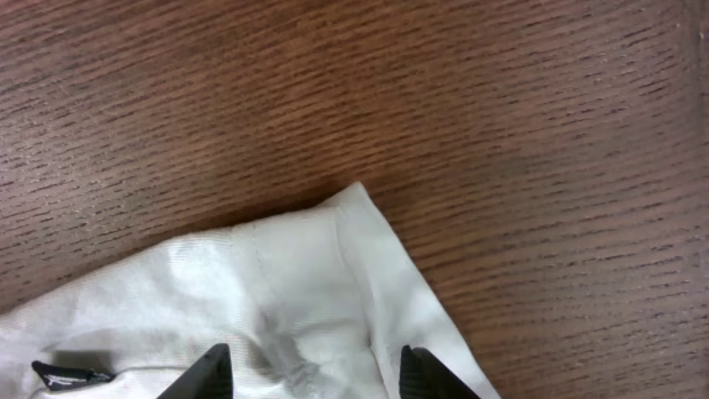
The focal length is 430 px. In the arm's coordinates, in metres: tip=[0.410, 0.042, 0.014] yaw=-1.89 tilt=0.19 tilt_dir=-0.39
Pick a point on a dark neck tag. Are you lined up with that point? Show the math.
Dark neck tag: at (61, 379)
Going straight down, the gripper lands at: (325, 316)
Error right in the image ≈ -0.074 m
Error up in the image ≈ -0.020 m
Image right, in the arm's axes = (cos(yaw), sin(yaw)) = (cos(-1.89), sin(-1.89)) = (-0.314, -0.949)
Image up, in the arm's axes = (-sin(yaw), cos(yaw)) = (0.949, -0.314)
Move = error right × image right + error up × image up = -0.074 × (-0.314, -0.949) + (-0.020) × (0.949, -0.314) = (0.004, 0.077) m
Goal = tip + move = (0.410, 0.042) + (0.004, 0.077) = (0.414, 0.119) m
Length of the move = √(0.004² + 0.077²) = 0.077 m
Lined up (within 0.02 m)? 0.077 ≥ 0.02, so no
